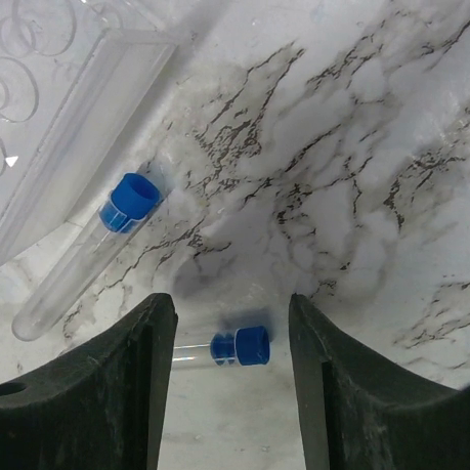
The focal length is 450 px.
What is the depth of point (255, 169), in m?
0.134
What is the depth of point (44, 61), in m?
0.131
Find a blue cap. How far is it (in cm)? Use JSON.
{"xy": [136, 195], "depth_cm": 13.6}
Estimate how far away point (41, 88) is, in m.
0.135
